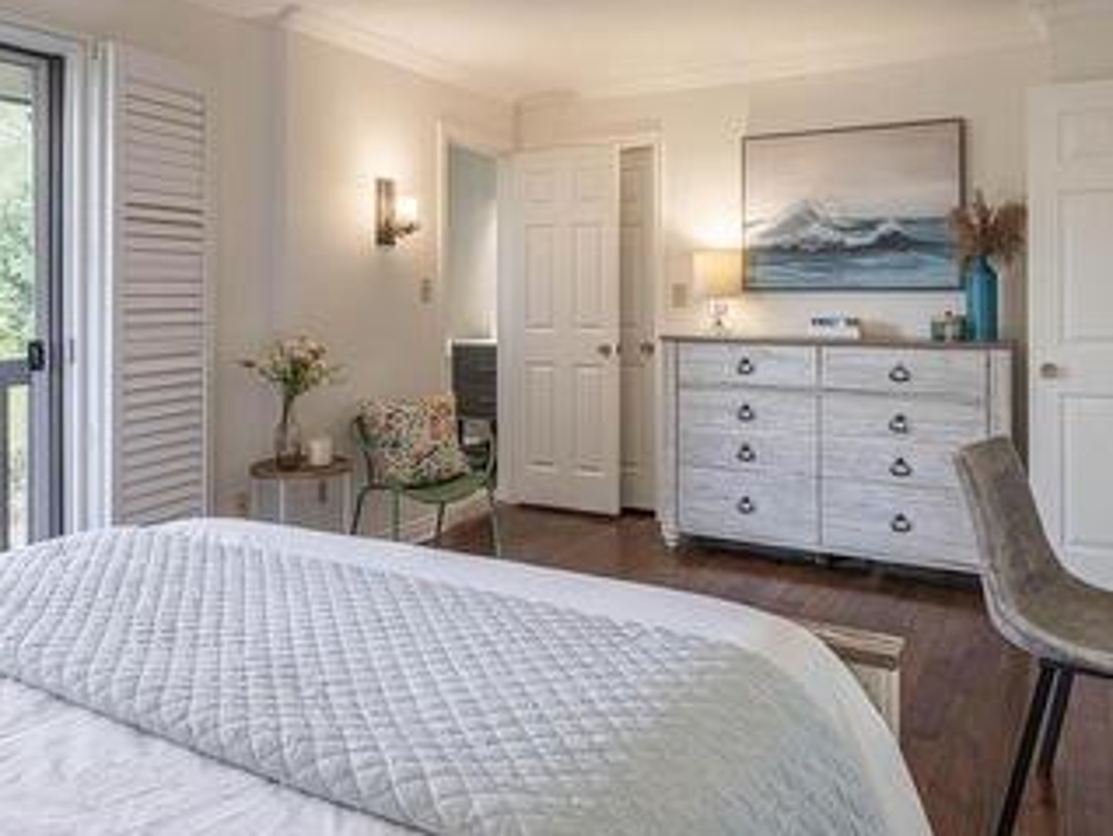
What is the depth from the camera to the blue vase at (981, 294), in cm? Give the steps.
Edge pixels: (981, 256), (981, 342)
True size across the view ≈ 35.5 cm
Size in the image = 342 - 256 = 86 px
Focal length ≈ 900 px
Depth = focal length × true size / size in the image = 900 × 35.5 / 86 = 371.5 cm
